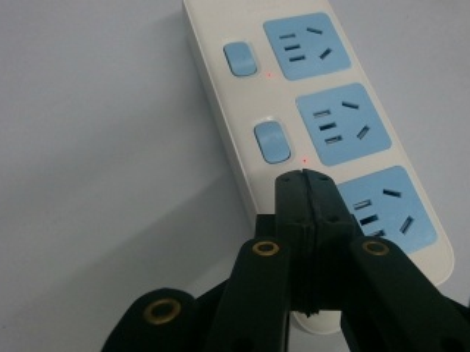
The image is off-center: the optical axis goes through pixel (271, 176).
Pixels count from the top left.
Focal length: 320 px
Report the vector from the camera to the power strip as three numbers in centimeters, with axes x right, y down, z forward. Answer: (1.3, -2.4, 13.4)
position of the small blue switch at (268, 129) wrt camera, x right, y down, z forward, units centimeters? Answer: (-0.2, -1.9, 13.1)
